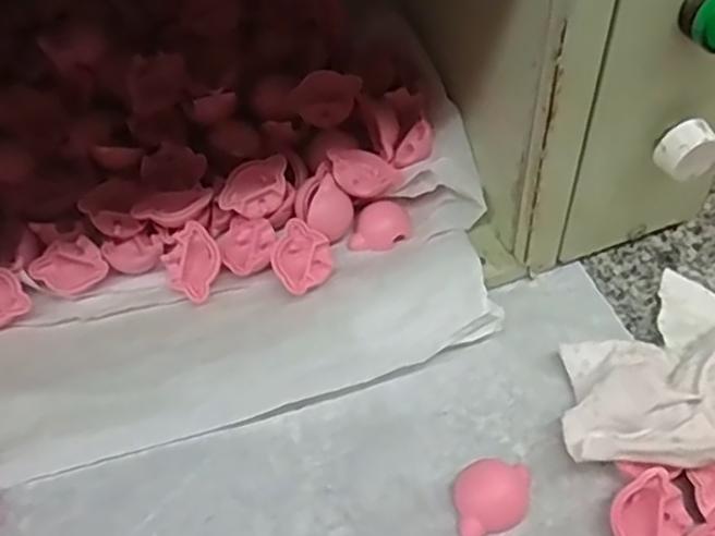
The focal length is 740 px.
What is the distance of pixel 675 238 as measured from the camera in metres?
0.393

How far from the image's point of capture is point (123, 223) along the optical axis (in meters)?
0.369

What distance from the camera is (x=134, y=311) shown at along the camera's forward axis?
0.356m

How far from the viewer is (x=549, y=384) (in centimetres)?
33.8

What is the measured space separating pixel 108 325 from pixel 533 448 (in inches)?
7.93

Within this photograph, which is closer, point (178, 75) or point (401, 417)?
point (401, 417)

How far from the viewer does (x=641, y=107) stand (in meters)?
0.316

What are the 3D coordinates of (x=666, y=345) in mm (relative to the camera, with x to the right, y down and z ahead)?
(140, 35, 338)

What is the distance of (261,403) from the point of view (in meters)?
0.326

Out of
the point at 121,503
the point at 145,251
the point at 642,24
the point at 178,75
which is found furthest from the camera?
the point at 178,75

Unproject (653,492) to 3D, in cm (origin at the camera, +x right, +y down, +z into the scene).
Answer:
(11.5, 8.8, 28.9)

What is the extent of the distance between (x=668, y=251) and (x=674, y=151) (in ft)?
0.280

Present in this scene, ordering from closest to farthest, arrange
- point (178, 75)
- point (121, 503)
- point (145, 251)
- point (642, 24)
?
point (642, 24)
point (121, 503)
point (145, 251)
point (178, 75)

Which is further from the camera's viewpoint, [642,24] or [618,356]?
[618,356]

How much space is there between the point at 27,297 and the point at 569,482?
0.258 meters

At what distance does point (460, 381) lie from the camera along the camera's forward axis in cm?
34.4

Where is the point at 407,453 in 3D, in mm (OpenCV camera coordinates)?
(21, 80, 322)

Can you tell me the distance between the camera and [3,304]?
0.351 meters

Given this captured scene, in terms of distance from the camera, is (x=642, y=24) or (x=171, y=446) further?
(x=171, y=446)

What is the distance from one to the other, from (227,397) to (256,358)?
0.022 metres

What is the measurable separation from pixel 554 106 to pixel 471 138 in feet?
0.291

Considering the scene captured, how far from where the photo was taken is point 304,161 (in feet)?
1.270

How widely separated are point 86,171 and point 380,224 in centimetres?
15.3
